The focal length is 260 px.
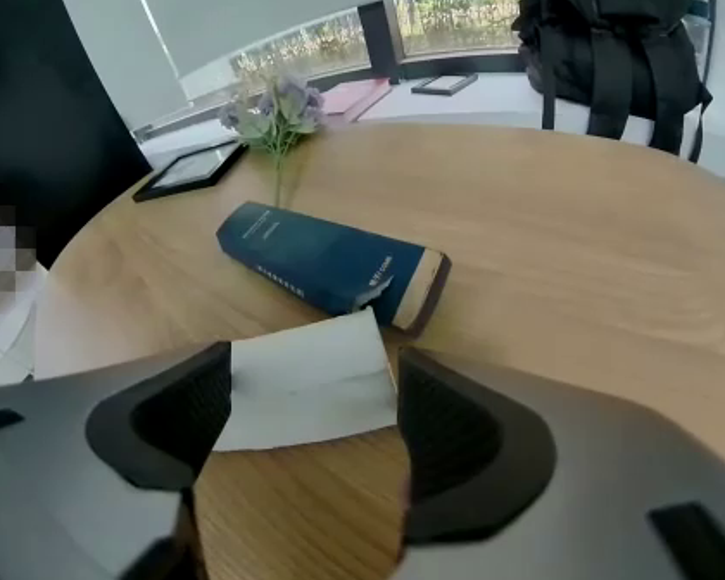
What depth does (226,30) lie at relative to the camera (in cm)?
48.2

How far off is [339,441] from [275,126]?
330 millimetres

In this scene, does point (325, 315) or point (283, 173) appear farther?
point (283, 173)

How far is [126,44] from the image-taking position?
513mm

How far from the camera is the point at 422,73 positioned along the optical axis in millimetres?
565

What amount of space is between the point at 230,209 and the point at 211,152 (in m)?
0.225

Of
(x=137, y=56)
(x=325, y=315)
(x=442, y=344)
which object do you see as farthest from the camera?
(x=137, y=56)

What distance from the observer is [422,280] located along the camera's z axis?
0.121m

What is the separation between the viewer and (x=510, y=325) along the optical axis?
5.11 inches

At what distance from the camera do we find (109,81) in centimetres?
69.1

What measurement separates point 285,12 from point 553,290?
0.855 m

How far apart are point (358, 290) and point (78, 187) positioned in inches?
29.11

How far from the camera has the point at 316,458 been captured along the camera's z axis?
0.111 meters

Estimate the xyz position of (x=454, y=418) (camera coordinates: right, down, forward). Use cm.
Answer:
(2.4, 3.3, 6.7)

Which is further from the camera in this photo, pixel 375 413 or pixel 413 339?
pixel 413 339

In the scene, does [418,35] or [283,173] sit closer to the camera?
[283,173]

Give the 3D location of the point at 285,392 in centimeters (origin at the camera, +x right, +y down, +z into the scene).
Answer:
(-2.9, 4.2, 10.3)

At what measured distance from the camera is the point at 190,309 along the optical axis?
0.173 m

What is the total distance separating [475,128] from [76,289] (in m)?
0.523

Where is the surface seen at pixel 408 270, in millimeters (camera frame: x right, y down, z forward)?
(21, -9, 124)

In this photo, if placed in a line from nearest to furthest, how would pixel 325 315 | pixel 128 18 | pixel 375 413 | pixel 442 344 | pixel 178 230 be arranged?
pixel 375 413 < pixel 442 344 < pixel 325 315 < pixel 178 230 < pixel 128 18

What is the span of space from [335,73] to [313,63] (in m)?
0.143

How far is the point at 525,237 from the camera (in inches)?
6.15
